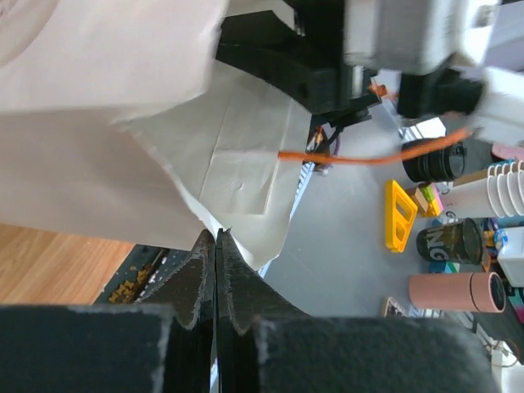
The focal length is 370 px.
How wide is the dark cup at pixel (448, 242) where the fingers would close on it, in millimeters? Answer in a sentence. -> In reality, the dark cup at pixel (448, 242) is 71 millimetres wide.
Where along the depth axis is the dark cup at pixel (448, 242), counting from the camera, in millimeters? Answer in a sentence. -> The distance from the camera to the dark cup at pixel (448, 242) is 690 millimetres.
